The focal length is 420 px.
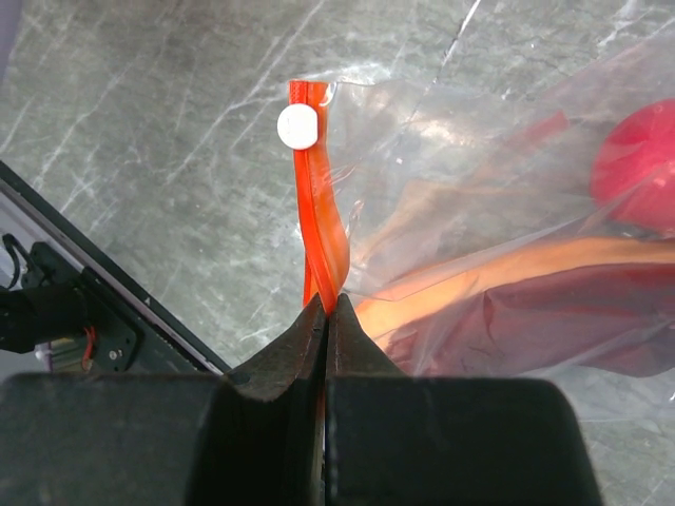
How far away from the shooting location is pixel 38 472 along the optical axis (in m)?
0.029

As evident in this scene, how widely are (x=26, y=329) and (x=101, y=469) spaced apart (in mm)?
483

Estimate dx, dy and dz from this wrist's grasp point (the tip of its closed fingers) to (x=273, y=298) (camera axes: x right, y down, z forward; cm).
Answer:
(-6.1, 2.6, 23.6)

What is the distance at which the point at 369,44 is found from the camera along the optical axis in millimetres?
333

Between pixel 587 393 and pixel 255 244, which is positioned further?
pixel 255 244

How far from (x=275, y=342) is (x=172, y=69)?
0.408 m

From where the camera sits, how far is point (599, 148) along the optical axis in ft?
0.906

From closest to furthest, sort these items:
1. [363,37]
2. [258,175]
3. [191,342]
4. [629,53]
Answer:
[629,53]
[363,37]
[258,175]
[191,342]

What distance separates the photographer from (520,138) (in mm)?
295

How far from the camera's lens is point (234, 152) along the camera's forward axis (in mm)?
391

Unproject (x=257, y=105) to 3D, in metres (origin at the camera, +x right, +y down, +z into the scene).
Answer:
(-0.080, -0.133, 0.377)

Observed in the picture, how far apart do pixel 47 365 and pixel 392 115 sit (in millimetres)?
515

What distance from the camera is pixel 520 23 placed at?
0.950 feet

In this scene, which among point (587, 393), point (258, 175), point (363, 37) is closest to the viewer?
point (587, 393)

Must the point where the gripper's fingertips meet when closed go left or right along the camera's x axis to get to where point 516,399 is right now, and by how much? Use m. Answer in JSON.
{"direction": "right", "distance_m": 0.019}

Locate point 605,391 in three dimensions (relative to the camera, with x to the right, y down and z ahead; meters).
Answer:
(0.181, 0.098, 0.284)

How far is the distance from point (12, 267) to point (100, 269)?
0.155 metres

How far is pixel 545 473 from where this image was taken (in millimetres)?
29

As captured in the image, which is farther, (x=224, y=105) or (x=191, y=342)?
(x=191, y=342)

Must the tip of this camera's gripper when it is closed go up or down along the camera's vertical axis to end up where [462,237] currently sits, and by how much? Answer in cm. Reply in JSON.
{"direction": "up", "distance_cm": 2.9}

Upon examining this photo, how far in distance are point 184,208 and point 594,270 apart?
365 mm

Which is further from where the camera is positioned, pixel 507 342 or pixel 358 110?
pixel 358 110

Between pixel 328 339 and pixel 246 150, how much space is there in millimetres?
320

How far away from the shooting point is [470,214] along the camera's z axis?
0.312 meters

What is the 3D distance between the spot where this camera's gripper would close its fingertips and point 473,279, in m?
0.188

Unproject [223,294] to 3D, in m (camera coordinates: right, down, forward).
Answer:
(-0.120, 0.043, 0.408)

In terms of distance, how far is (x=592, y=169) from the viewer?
10.98 inches
